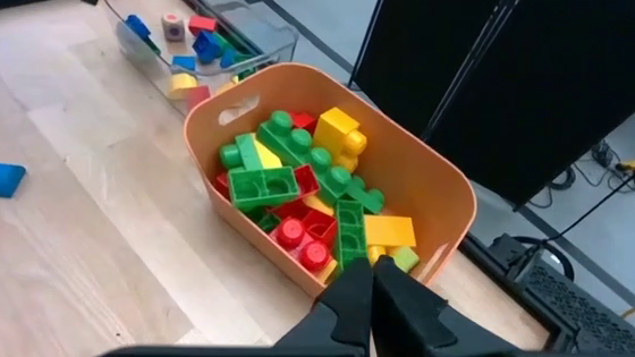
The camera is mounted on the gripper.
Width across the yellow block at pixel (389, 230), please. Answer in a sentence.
I'd say 3.7 cm.
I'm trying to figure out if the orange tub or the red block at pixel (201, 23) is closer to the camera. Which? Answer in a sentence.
Pretty sure it's the orange tub.
